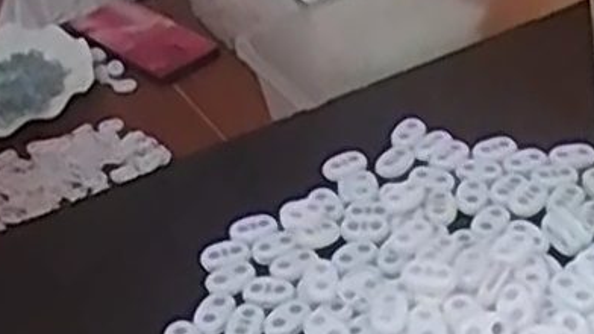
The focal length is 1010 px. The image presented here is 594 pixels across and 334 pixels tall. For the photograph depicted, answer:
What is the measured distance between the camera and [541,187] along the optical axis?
47.8cm

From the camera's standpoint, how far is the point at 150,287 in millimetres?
614

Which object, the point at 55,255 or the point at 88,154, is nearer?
the point at 55,255

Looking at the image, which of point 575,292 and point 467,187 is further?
point 467,187

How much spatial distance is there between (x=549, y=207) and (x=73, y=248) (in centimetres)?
26.7

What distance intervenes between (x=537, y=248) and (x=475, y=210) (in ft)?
0.137

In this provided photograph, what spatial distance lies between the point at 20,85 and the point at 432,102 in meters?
0.546

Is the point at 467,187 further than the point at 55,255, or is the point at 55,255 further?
the point at 55,255

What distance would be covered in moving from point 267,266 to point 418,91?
19.1 cm

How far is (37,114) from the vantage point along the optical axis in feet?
3.137

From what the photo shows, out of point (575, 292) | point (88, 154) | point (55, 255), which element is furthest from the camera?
point (88, 154)

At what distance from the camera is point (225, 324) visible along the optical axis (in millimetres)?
425

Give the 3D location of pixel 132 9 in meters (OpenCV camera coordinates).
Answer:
(-0.181, -0.172, 1.114)

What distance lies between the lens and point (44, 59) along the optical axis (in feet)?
3.415

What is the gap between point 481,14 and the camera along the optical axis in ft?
2.972

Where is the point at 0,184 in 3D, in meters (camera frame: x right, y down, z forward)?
(-0.260, 0.015, 0.888)

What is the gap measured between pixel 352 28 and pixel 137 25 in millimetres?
314

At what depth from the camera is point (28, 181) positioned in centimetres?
89.6

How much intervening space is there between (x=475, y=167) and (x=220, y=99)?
517 millimetres

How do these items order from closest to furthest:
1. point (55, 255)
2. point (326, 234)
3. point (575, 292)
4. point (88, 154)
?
1. point (575, 292)
2. point (326, 234)
3. point (55, 255)
4. point (88, 154)

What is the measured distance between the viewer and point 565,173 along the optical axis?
484 millimetres

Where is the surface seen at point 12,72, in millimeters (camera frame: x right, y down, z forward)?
(-291, -97, 1037)

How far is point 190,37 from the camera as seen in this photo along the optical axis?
1.027 m
